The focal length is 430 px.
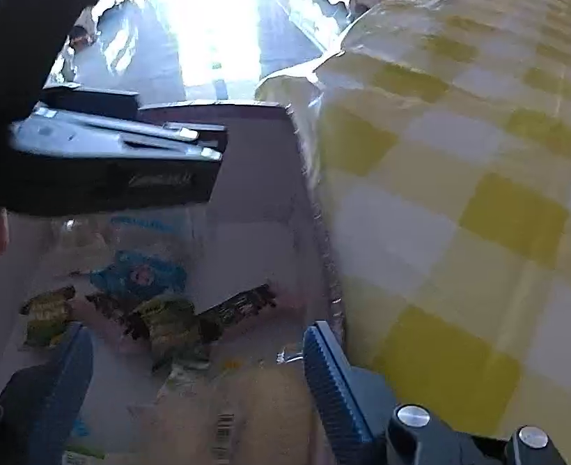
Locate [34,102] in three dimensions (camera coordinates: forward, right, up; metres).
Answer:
(0.103, -0.070, 0.038)

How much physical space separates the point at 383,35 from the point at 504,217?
0.923 feet

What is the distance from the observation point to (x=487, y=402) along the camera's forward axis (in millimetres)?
139

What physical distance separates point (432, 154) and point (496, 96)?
0.12m

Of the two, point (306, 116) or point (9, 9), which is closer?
point (9, 9)

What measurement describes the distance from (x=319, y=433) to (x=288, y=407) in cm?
2.2

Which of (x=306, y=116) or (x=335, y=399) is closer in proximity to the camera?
(x=335, y=399)

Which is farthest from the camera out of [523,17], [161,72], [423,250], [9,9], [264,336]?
[161,72]

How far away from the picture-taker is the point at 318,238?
225 mm

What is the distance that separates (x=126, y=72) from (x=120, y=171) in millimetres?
2636

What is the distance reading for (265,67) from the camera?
2314mm

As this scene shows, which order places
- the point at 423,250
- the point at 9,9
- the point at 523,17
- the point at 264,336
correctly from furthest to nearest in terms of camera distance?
the point at 523,17 → the point at 264,336 → the point at 423,250 → the point at 9,9

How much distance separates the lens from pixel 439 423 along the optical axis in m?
0.08

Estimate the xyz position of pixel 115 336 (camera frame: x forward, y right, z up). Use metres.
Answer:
(0.285, -0.121, -0.076)

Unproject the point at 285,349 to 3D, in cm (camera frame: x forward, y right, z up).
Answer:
(26.8, 0.2, -7.5)

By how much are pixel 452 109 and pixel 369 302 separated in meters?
0.18

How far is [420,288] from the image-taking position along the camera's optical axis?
0.587 feet

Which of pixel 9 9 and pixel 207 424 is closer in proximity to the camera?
pixel 9 9

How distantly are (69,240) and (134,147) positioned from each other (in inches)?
10.48

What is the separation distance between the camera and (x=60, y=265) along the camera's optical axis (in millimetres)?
350

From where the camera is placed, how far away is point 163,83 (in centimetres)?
223.7

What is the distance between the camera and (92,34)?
2.95 meters

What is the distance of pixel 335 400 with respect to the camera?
93mm
